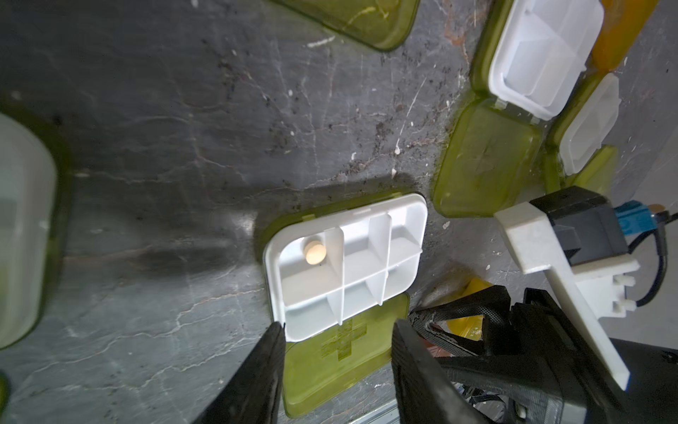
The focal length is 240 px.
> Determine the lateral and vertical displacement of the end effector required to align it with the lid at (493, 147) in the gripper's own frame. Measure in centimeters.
Right 10.9 centimeters; up 4.5 centimeters
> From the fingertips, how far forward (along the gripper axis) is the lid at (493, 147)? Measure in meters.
0.102 meters
